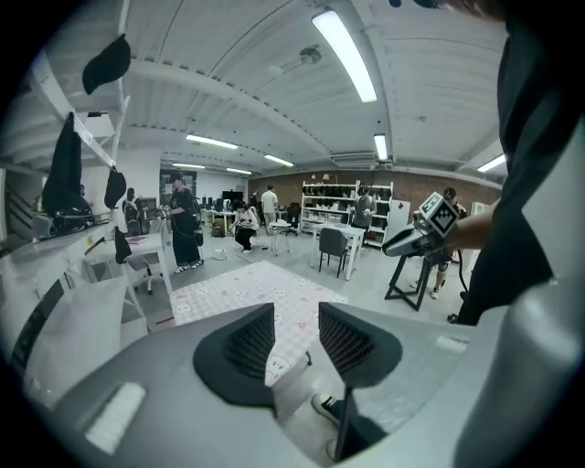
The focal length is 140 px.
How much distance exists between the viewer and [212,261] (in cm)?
235.7

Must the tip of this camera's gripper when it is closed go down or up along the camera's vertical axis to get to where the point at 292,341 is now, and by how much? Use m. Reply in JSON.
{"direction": "down", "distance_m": 0.341}

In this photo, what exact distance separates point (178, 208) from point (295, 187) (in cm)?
432.7

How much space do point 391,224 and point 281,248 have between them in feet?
10.255

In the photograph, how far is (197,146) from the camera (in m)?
3.201

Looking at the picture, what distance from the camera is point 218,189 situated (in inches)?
211.53

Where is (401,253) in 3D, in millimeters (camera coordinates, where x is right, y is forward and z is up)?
(259, 282, -45)

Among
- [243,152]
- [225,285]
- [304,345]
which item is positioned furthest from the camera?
[243,152]

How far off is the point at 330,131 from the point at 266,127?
143.5cm

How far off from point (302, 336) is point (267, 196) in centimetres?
391.2

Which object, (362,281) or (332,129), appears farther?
(332,129)

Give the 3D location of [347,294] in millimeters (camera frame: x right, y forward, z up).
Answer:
(719, 1702, -807)

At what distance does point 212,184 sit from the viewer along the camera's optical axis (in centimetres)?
524.1

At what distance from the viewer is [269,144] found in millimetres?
3565

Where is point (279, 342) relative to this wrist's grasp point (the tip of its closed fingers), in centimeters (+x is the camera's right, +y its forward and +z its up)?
(-6.3, 31.7, -33.9)

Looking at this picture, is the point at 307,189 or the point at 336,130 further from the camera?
the point at 307,189

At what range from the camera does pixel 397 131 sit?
1948 mm

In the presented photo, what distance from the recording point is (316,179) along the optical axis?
4798 millimetres

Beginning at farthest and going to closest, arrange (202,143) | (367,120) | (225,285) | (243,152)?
(243,152) > (202,143) > (367,120) > (225,285)

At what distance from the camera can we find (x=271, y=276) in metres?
0.883

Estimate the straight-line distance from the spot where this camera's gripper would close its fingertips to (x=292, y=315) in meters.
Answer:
0.552

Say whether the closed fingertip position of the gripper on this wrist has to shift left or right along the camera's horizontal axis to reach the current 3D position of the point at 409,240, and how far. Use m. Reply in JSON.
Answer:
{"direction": "right", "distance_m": 0.260}

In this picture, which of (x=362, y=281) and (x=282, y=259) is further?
(x=282, y=259)

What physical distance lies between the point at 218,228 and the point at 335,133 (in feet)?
13.666

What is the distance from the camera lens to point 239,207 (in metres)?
2.837

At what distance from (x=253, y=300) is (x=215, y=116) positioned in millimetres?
3328

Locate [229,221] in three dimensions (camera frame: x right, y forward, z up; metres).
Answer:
(-2.183, 4.406, 0.452)
